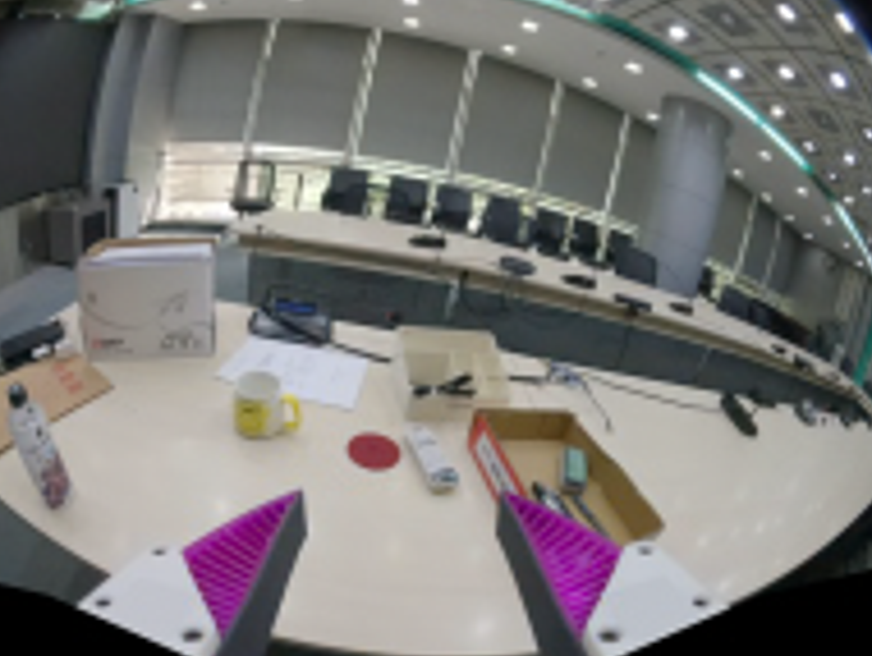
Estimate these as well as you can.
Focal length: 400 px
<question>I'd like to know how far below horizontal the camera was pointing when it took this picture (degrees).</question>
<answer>22</answer>
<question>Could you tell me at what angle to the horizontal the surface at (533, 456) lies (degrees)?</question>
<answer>1</answer>
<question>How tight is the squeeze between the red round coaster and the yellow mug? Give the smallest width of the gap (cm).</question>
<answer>9</answer>
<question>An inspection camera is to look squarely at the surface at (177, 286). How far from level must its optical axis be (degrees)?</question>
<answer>2</answer>
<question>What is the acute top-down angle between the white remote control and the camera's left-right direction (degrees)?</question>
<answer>65</answer>
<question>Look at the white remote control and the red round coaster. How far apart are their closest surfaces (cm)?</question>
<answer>1</answer>
